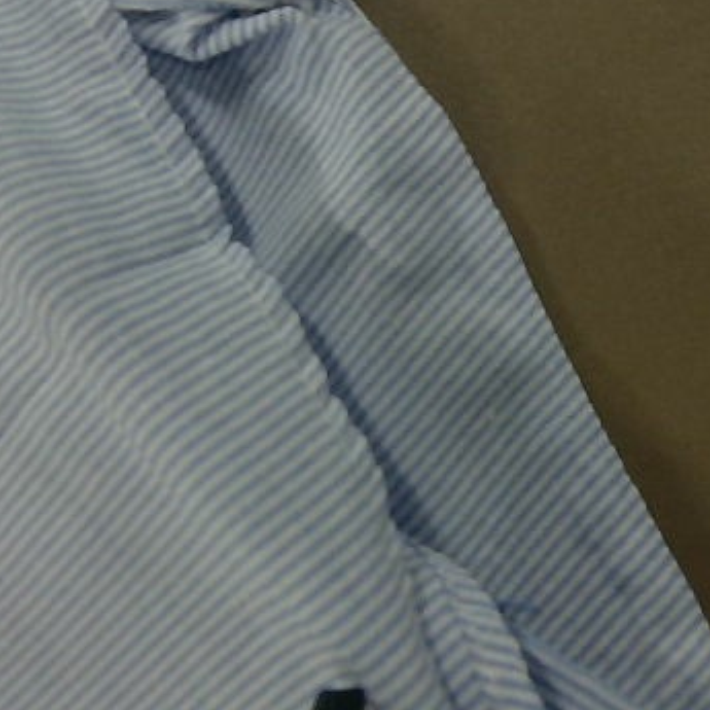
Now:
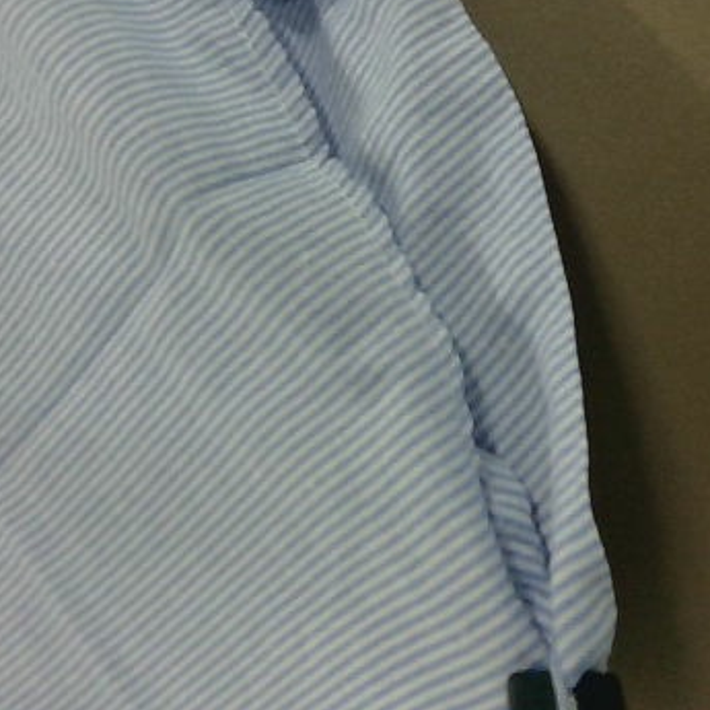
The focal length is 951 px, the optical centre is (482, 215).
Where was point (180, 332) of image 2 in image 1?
[60, 452]
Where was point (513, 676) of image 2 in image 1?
out of view
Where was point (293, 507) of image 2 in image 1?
[189, 660]
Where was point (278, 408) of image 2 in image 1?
[173, 542]
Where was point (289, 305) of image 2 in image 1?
[185, 421]
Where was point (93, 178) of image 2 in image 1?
out of view
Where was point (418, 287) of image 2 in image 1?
[333, 392]
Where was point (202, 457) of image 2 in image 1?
[85, 600]
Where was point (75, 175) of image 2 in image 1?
out of view
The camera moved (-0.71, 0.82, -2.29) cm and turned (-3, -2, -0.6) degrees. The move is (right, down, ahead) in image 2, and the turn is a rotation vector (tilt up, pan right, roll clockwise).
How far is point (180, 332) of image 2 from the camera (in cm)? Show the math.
Same point in image 1: (60, 452)
Lens distortion: small
With the camera's turn undone = (60, 452) rotated by (3, 2, 0.6) degrees = (102, 393)
Disparity in x = 102 - 180 = -78 px
Pixels from centre = 102 - 482 = -380 px
Depth = (focal length * move right - pixels from centre * move ahead) / disparity = (951 * (-0.71) - (-380) * (-2.29)) / (-78) = (-675.21 - 870.2) / (-78) = -1545.41 / (-78) = 19.8 cm
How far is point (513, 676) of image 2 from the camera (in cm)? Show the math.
Same point in image 1: out of view, so can't triangulate
Depth by eye ≈ 16.0 cm
